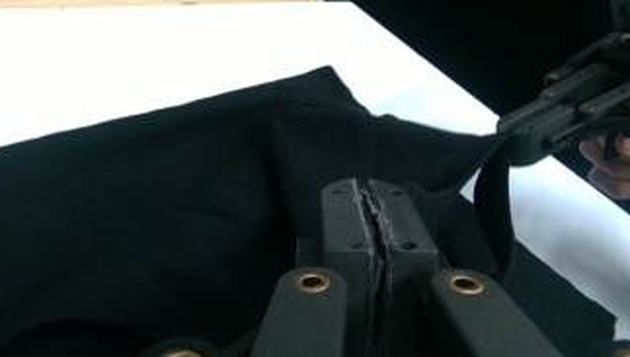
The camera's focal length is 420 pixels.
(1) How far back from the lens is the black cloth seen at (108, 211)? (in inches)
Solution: About 7.9 inches from the camera.
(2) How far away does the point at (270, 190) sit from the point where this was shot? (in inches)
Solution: Roughly 9.6 inches from the viewpoint.
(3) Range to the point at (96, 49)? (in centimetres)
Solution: Maybe 28.7 centimetres.
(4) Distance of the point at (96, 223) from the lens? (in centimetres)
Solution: Its depth is about 19.3 centimetres.
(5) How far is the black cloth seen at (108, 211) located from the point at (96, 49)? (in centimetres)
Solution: Around 14.3 centimetres.
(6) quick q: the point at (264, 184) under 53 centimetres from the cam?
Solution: Yep
